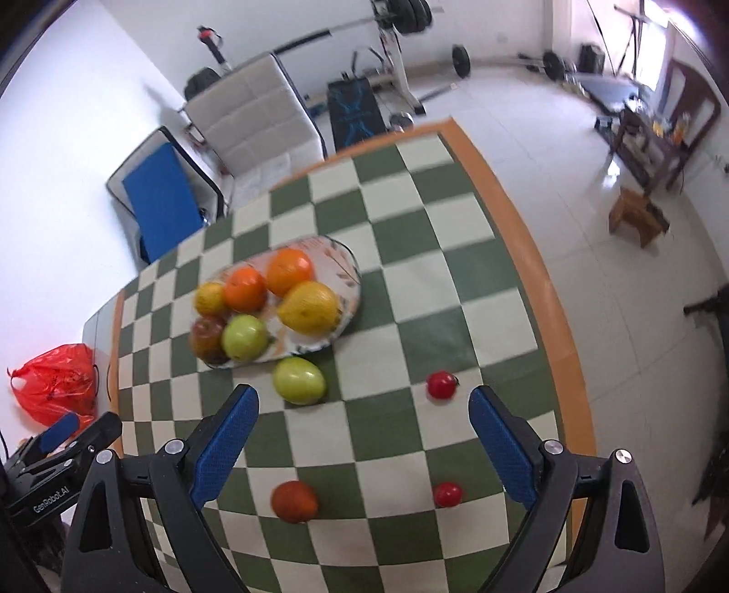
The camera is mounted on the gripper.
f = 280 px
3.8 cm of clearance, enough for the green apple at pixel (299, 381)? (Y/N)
N

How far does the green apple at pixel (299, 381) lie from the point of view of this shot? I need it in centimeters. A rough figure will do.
About 29 cm

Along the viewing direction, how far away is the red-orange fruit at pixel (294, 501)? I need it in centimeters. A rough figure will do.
About 25 cm

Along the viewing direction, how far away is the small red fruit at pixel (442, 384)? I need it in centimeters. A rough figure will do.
About 27 cm

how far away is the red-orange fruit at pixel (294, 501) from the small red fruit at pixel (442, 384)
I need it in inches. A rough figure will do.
About 8 in

